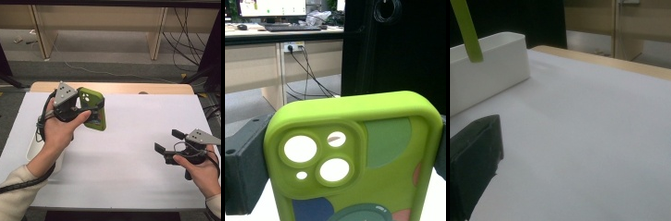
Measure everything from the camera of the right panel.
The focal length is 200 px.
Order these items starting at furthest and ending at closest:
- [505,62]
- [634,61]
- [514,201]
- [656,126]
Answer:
1. [634,61]
2. [505,62]
3. [656,126]
4. [514,201]

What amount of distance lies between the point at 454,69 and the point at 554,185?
0.263 metres

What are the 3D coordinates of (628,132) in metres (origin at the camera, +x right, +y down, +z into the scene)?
(0.099, 0.031, 0.286)

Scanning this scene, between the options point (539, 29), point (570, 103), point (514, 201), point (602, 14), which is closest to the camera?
point (514, 201)

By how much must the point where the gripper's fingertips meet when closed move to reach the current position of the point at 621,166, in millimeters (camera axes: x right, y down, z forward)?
(61, 62, 130)

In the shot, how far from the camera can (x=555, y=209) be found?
0.686ft

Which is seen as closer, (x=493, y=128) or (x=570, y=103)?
(x=493, y=128)

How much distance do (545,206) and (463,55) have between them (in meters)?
0.370

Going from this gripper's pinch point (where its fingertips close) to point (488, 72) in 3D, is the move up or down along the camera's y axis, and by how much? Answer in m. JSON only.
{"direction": "up", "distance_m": 0.080}

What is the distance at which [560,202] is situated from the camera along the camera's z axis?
21.4cm

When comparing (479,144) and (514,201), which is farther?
(514,201)

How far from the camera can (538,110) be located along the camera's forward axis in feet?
1.194

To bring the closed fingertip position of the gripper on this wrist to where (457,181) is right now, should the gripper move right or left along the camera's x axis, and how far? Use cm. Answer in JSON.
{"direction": "left", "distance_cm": 4.5}

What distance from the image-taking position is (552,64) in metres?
0.522

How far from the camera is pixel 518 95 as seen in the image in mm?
416

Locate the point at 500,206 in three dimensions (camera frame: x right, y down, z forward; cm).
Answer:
(-6.4, 10.5, 22.0)

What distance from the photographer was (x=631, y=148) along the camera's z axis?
261mm

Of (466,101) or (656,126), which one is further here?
(466,101)

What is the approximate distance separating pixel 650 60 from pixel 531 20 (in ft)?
4.641

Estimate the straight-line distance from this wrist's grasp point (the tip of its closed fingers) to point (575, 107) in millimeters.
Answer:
245

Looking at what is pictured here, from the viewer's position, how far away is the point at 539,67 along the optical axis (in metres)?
0.517

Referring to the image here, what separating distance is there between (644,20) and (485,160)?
174.8cm

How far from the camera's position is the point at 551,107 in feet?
1.200

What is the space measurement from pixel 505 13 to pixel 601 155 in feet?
3.368

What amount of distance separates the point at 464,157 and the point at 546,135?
0.790 ft

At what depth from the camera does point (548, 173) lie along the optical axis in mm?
248

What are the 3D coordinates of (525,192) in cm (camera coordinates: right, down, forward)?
(-4.0, 9.4, 23.2)
